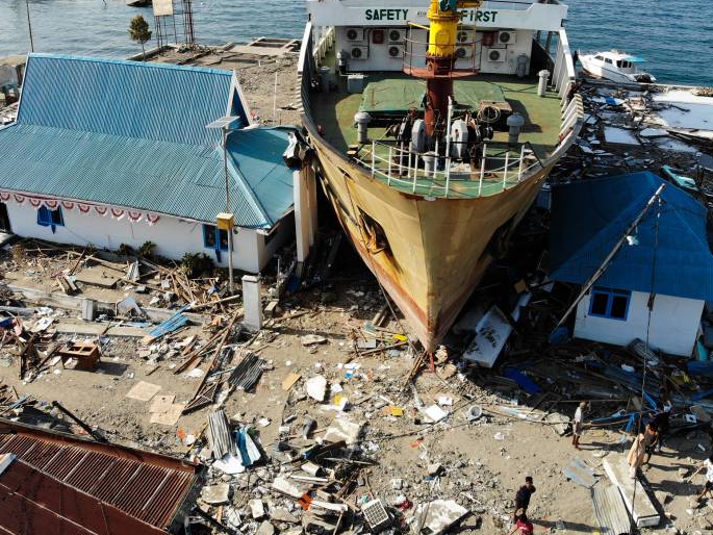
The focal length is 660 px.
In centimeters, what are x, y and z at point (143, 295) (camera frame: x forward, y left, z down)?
(1956, 628, 81)

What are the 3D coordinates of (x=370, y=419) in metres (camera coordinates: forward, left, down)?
(14.96, -0.31, 3.44)

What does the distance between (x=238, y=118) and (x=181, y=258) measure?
4953mm

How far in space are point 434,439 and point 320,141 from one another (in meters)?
8.10

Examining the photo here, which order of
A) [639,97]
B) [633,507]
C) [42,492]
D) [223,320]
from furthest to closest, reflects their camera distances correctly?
[639,97] > [223,320] > [633,507] > [42,492]

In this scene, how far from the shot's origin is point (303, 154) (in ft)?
61.0

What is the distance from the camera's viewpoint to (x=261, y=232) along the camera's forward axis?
18879mm

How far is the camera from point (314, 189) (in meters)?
20.3

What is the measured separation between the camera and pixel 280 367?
16622 mm

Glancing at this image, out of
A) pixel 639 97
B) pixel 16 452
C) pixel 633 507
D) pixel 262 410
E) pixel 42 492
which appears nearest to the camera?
pixel 42 492

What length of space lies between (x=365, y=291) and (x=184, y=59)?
33233 mm

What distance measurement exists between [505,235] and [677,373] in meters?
5.35

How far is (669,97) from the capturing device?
3668 centimetres

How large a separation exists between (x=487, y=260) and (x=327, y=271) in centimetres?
538

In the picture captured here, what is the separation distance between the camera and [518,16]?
68.8ft

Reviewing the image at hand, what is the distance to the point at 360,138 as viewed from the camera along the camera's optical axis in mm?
17417

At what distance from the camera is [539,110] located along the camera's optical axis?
20.3 metres

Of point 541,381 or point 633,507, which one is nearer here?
point 633,507

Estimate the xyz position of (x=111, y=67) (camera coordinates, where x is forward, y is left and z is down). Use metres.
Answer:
(22.49, 8.33, -6.84)

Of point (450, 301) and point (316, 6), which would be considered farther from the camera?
point (316, 6)

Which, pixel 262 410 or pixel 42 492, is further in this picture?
pixel 262 410

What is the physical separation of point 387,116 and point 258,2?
63.9 metres

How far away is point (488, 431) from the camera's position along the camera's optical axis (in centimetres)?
1463
